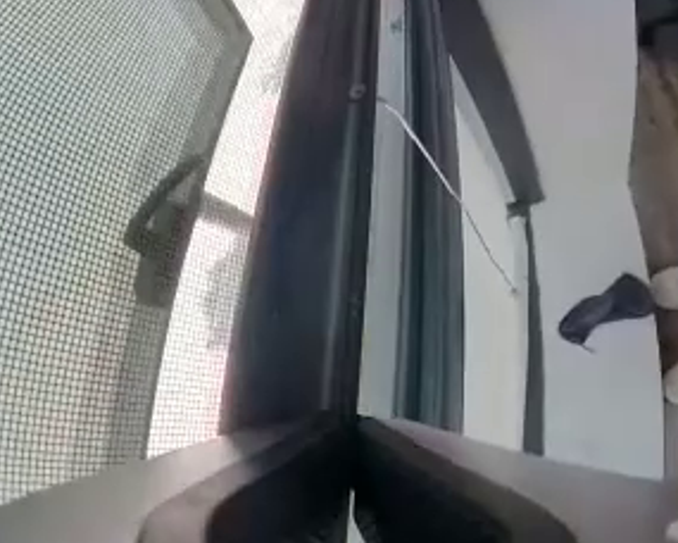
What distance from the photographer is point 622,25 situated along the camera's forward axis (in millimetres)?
431

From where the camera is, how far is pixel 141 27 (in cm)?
34.7

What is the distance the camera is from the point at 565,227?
0.91m

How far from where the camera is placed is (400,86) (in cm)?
28.3

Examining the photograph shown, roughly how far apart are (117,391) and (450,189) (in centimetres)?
37.5

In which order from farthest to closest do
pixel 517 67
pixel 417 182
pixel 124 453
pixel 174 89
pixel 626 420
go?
pixel 626 420 > pixel 517 67 > pixel 174 89 > pixel 124 453 > pixel 417 182

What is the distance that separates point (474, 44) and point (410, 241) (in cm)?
51.7

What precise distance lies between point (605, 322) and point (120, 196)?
1033 mm

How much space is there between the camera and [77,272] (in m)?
0.30

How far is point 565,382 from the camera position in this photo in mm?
811

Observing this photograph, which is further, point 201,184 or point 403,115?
point 201,184

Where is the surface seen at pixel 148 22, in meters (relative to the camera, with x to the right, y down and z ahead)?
(-0.237, -0.306, 0.356)

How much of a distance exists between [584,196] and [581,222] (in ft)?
0.27

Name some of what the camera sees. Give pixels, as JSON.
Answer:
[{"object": "bar", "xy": [317, 196]}]

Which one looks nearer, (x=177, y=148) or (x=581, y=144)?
(x=177, y=148)

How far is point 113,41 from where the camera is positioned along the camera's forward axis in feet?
1.03

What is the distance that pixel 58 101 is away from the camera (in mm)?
268

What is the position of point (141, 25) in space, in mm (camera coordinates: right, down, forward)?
(-241, -297, 347)
